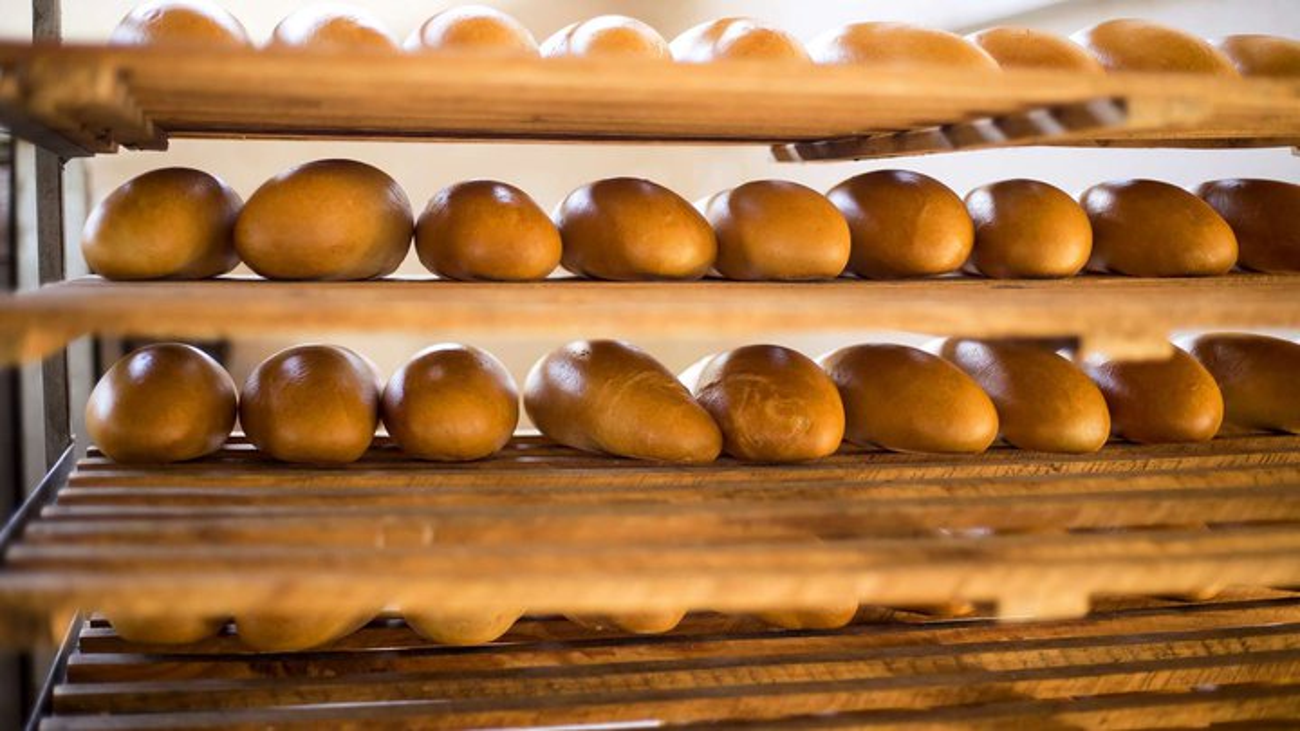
<question>Work out how far the golden brown bread loaf @ (x=618, y=405) is from the camera's viewpoint. I need it in m.</question>
<answer>It's 1.414 metres away.</answer>
<question>Work out how far point (x=320, y=574) is from the camera's viewpoint. I need it in m.</question>
<answer>It's 1.112 metres away.</answer>
<question>Work out how far point (x=157, y=251) is from the camera's viewpoint. I need it in m.</question>
<answer>It's 1.329 metres away.</answer>
<question>Work out how far point (x=732, y=592) is from the camera's viewpoint. I need it in m.</question>
<answer>It's 1.146 metres away.</answer>
<question>Work out how far point (x=371, y=69) is from the camera's viewpoint. I need it in m.</question>
<answer>It's 1.066 metres away.</answer>
<question>How much is the distance from point (x=157, y=251) to the golden brown bread loaf @ (x=618, y=405), in m?</question>
<answer>I get 0.366 metres.</answer>
